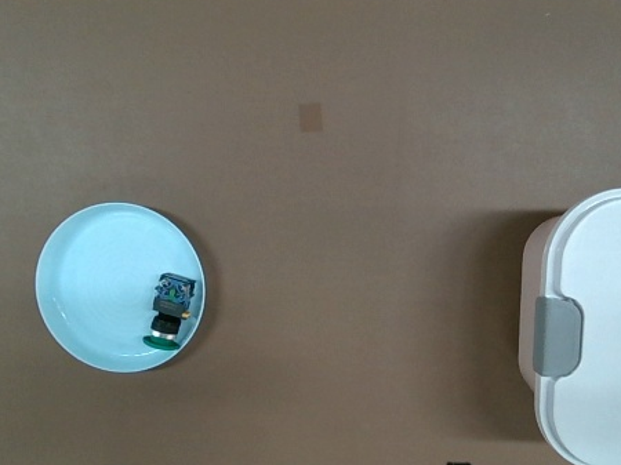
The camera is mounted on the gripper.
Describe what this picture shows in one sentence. A round, light blue plate holding a small push-button-like component with a green end sits on a brown surface, with a white lidded container partly in view on the right.
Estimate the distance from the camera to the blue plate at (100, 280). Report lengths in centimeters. 59.2 cm.
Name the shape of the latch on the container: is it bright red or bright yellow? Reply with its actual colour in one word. Grey
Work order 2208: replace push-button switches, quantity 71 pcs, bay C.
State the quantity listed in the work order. 71 pcs
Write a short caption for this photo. A small electrical part on a plate beside a lidded box.
